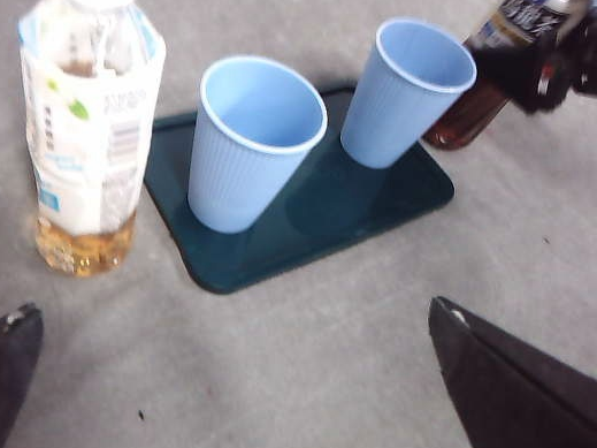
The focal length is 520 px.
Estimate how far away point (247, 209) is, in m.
0.365
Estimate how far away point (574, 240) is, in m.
0.494
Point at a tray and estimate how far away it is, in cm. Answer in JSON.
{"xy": [337, 203], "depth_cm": 43.9}
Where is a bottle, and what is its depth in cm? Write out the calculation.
Pixel: (92, 50)
Edge pixels: (25, 103), (157, 93)
Apparent span = √((157 - 25)² + (103 - 93)²) = 132 px
Physical span ≈ 6.1 cm
Distance = focal length · physical span / apparent span = 520 · 6.1 / 132 = 24.0 cm
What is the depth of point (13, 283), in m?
0.332
